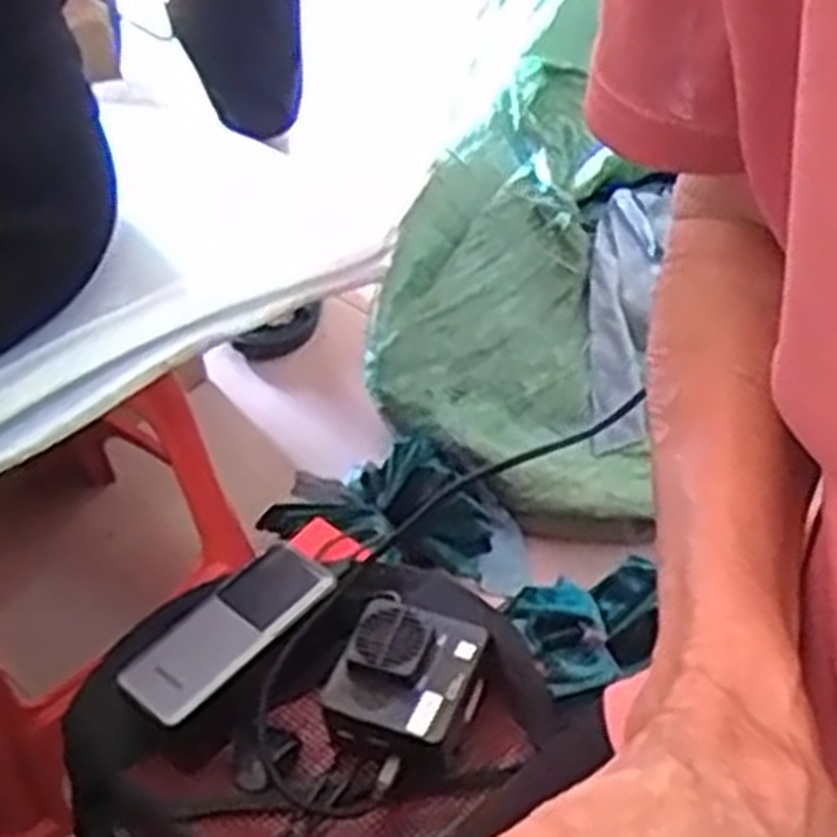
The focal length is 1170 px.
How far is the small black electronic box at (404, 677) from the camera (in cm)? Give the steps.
Opposite edges: (336, 662), (475, 712)
Real size ≈ 8.2 cm
Size in pixels = √((475 − 336)² + (712 − 662)²) = 148 px
Distance = focal length × real size ÷ size in pixels = 1170 × 8.2 ÷ 148 = 64.8 cm
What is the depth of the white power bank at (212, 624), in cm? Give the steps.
Opposite edges: (140, 706), (309, 557)
Real size ≈ 12.8 cm
Size in pixels = √((309 − 140)² + (706 − 557)²) = 225 px
Distance = focal length × real size ÷ size in pixels = 1170 × 12.8 ÷ 225 = 66.6 cm
